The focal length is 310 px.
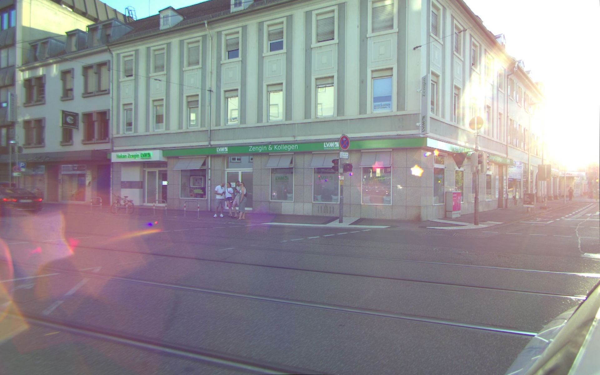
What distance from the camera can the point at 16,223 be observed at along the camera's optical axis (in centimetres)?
1155

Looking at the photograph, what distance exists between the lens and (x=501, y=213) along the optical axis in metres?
18.8

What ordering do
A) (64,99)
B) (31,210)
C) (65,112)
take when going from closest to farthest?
1. (31,210)
2. (65,112)
3. (64,99)

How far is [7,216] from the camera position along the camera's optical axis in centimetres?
1482

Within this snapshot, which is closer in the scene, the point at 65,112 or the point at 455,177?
the point at 455,177

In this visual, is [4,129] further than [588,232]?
Yes

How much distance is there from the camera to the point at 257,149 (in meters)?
17.0

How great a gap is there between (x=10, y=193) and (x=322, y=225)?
50.4 feet

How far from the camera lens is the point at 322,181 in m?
16.0

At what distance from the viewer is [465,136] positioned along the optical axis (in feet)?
59.3

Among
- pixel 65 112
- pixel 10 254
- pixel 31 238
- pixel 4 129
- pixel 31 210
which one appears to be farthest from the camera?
pixel 4 129

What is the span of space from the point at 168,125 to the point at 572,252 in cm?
2033

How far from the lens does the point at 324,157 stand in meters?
15.7

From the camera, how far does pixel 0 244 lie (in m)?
7.50

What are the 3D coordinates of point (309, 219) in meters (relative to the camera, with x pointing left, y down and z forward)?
(-0.62, 1.59, 14.41)

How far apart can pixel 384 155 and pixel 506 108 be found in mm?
15770

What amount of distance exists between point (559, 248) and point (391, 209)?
7.14 m

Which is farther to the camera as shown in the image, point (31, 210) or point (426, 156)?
point (31, 210)

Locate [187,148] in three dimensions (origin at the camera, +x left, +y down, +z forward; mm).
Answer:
(6652, -2084, 18968)

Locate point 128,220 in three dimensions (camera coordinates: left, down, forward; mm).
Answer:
(7463, 1564, 13831)

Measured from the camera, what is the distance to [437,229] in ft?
38.7

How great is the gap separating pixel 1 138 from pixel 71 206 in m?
14.0

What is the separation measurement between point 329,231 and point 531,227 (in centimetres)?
858
